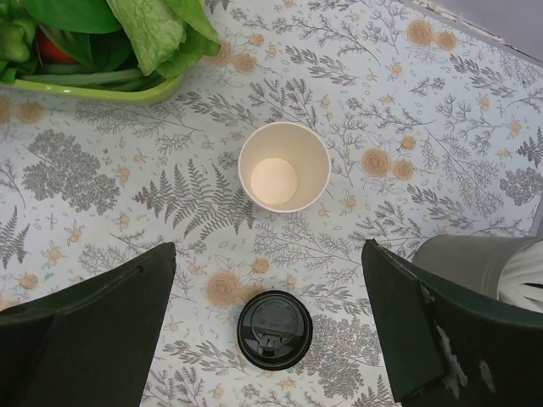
### How far should you strafe to line up with the round black plastic lid?
4mm to the right

### What depth does the camera see the outer cup at (x=289, y=142) at?
[A] 366mm
[B] 980mm
[C] 599mm
[D] 1603mm
A

### Which side of the fingers is the outer cup at (x=289, y=142) on, and how far over?
[A] 20mm to the left
[B] 20mm to the right
B

### How far should I advance the hand so its fingertips are level with the round black plastic lid?
[A] 72mm
[B] 230mm
[C] 156mm
[D] 106mm
A

